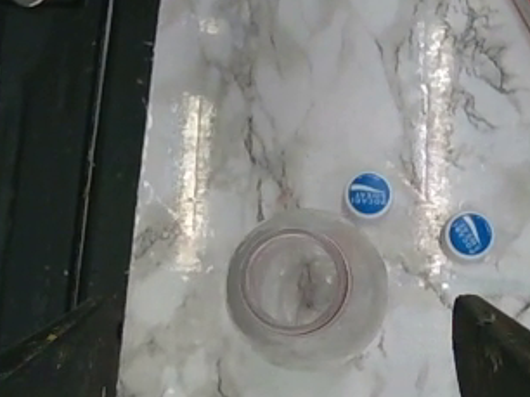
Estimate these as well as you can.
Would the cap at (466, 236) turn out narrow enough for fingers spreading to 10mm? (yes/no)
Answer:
No.
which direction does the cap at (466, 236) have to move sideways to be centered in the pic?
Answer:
Left.
